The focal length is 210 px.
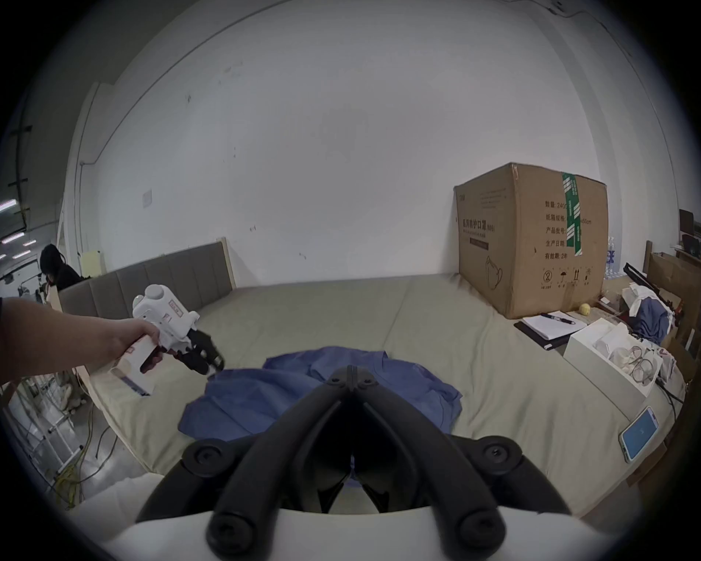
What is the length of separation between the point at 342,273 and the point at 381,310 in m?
0.549

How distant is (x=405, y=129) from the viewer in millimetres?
968

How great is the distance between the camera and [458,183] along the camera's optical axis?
3.319ft

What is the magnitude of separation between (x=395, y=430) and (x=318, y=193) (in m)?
1.249

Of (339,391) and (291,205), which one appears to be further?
(291,205)

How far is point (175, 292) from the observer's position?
0.876 metres

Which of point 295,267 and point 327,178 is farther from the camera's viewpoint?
point 295,267

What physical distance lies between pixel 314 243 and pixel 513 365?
114.9 centimetres

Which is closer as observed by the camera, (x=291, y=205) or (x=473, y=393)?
(x=473, y=393)

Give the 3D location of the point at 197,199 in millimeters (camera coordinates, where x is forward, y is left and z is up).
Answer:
(1282, 1197, 633)

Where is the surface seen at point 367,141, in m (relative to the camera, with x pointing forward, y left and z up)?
(1.026, -0.098, 0.789)

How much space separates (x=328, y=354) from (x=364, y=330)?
177 mm

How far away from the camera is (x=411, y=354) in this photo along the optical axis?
0.488m

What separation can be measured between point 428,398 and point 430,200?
1044 millimetres

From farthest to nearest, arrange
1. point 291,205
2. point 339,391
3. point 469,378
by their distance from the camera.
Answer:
point 291,205
point 469,378
point 339,391

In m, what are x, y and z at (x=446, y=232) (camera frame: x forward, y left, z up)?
(1.106, -0.549, 0.275)

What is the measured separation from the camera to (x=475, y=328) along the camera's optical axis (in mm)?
552

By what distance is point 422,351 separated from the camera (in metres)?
0.493

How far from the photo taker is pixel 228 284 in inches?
52.45

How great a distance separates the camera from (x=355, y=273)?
1259 millimetres

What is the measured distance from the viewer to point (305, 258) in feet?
4.202

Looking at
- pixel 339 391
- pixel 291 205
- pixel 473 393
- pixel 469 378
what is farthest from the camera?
pixel 291 205

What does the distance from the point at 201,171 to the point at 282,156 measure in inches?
29.20
